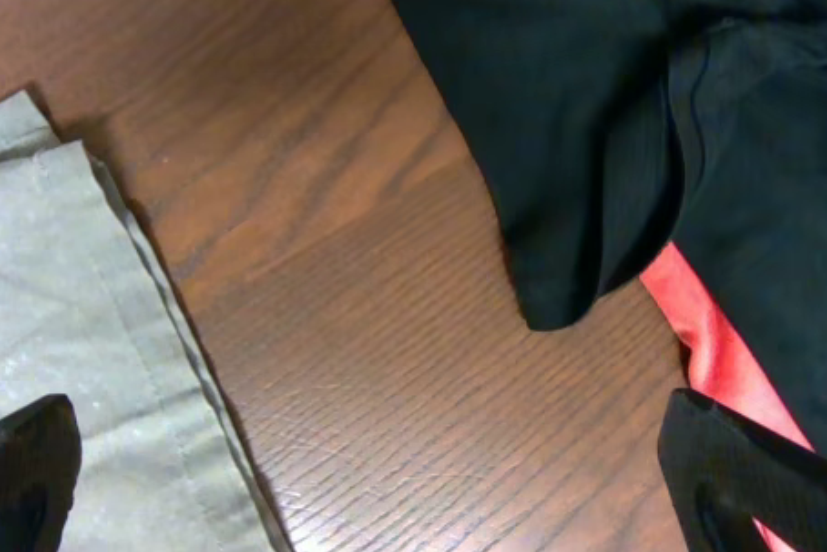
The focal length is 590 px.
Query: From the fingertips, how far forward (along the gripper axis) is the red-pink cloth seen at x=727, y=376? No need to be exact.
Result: 13 centimetres
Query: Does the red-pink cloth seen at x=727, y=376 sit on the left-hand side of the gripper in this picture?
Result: no
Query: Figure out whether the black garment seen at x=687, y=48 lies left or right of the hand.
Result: right
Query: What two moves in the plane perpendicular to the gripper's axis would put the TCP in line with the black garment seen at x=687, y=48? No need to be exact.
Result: 13 centimetres right, 4 centimetres up
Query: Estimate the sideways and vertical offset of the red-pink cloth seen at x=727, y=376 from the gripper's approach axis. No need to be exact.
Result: 15 centimetres right, 9 centimetres down
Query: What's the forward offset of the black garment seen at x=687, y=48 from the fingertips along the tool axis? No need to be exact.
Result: 17 centimetres
